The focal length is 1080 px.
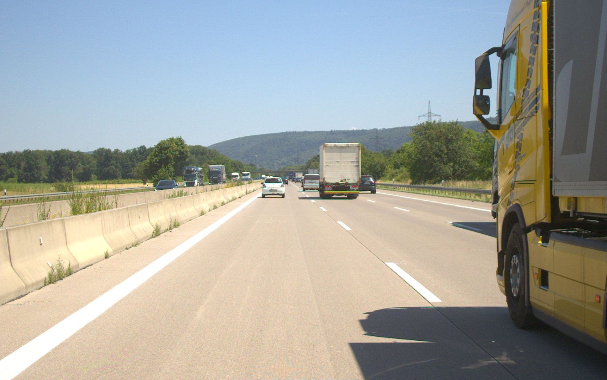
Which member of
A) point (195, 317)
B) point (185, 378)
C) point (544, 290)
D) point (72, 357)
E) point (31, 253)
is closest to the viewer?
point (185, 378)

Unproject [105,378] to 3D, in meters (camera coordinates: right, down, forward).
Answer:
(-1.47, 1.43, 8.13)

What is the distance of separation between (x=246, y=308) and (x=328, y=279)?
3772 mm

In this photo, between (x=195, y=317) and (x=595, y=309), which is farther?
(x=195, y=317)

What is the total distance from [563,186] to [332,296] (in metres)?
5.03

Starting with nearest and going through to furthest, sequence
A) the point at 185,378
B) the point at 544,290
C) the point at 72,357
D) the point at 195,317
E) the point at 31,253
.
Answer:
the point at 185,378, the point at 72,357, the point at 544,290, the point at 195,317, the point at 31,253

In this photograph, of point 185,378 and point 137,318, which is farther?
point 137,318

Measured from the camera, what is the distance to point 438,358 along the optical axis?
9.01 metres

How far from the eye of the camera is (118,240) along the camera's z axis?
21135 millimetres

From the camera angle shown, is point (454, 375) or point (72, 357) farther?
point (72, 357)

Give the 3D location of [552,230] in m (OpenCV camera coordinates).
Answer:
(2.35, 0.41, 10.13)

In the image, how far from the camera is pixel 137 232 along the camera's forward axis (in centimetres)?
2363

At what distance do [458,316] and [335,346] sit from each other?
8.17 ft

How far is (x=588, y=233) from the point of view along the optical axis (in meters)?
8.88

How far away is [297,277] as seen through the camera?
53.1 feet

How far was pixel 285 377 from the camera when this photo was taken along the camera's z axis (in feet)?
26.8

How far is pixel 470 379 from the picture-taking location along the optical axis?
8125mm

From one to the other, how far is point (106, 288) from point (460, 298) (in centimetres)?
473

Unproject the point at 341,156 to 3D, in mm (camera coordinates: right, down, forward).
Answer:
(2717, -1995, 72857)

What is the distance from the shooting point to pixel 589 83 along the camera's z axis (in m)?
8.75

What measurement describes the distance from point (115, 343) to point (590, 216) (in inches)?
171

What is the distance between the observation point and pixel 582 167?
28.6 feet

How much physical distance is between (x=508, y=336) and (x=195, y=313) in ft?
11.6
